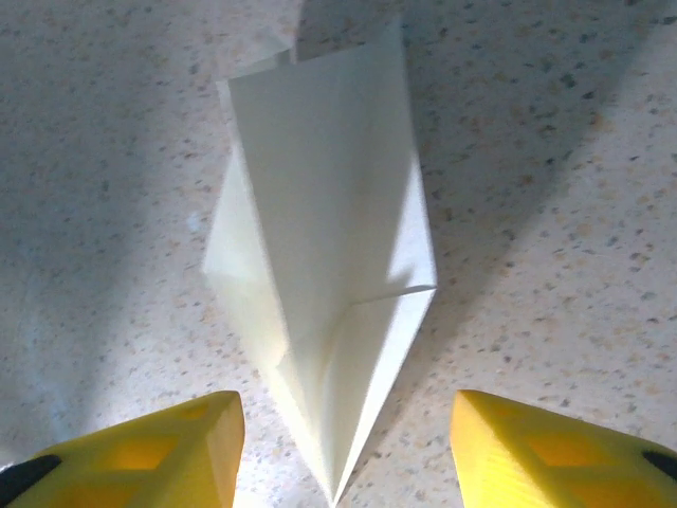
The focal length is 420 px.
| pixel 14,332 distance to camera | 11.3in |
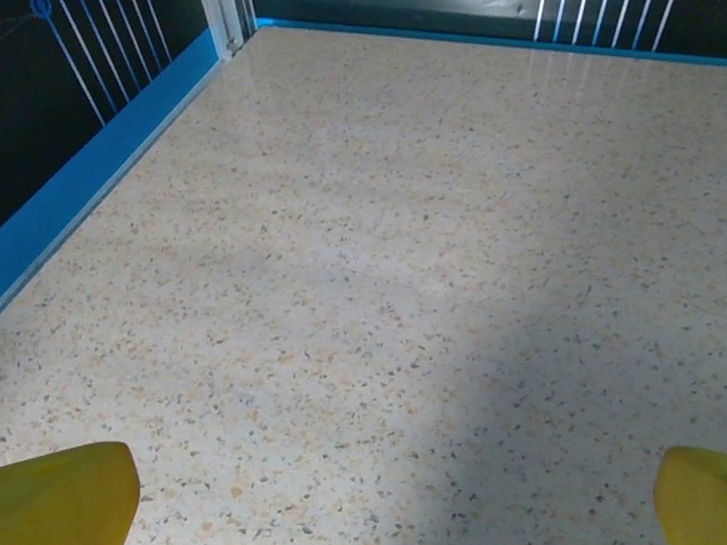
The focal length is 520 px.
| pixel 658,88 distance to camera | 16.8in |
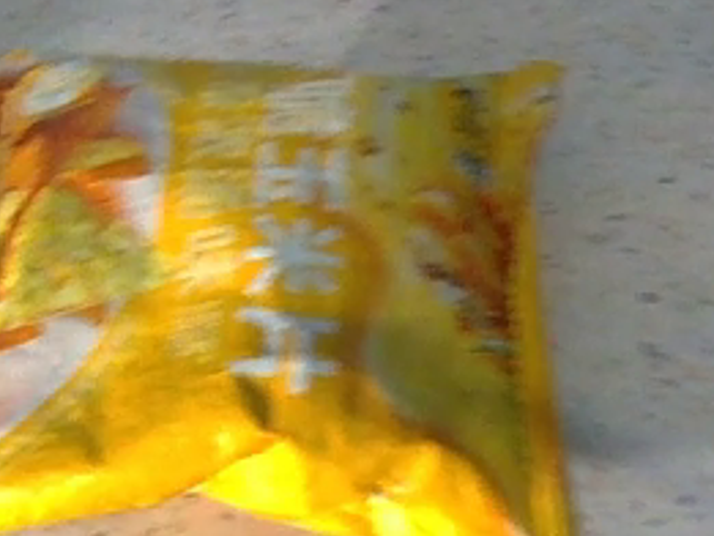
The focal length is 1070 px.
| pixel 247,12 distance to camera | 13.6in |
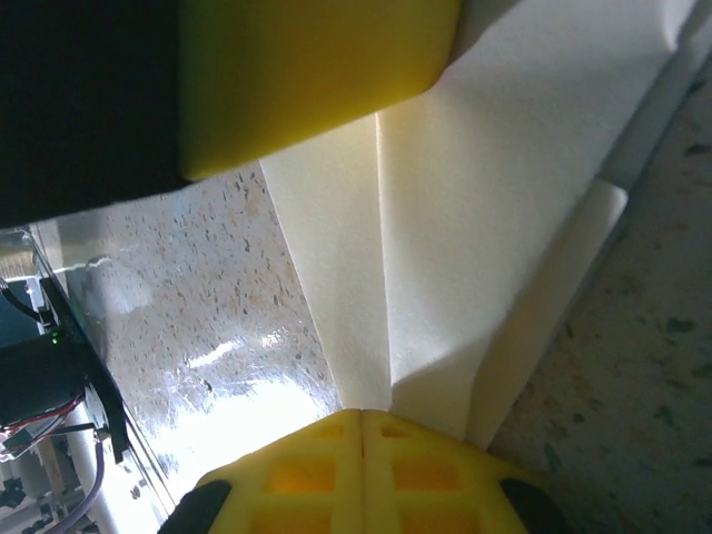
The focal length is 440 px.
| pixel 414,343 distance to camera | 3.1in |
